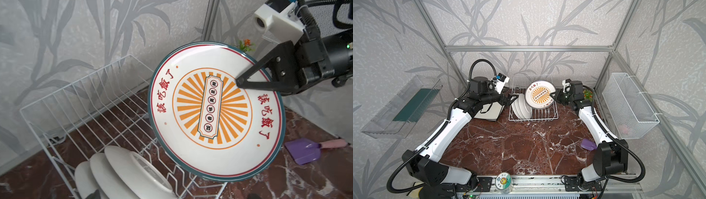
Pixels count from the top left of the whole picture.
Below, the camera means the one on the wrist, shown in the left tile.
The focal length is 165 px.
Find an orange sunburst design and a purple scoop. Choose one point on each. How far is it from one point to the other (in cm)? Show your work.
Orange sunburst design: pixel (215, 114), depth ≈ 25.0 cm
Purple scoop: pixel (305, 151), depth ≈ 50.7 cm
Offset in the image plane ≈ 36.1 cm
Depth offset = 50.7 - 25.0 = 25.7 cm
Total distance = sqrt(offset in the image plane^2 + depth offset^2) = sqrt(36.1^2 + 25.7^2) = 44.3 cm
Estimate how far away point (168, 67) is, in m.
0.255
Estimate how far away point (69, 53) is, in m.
0.413
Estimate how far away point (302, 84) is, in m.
0.219
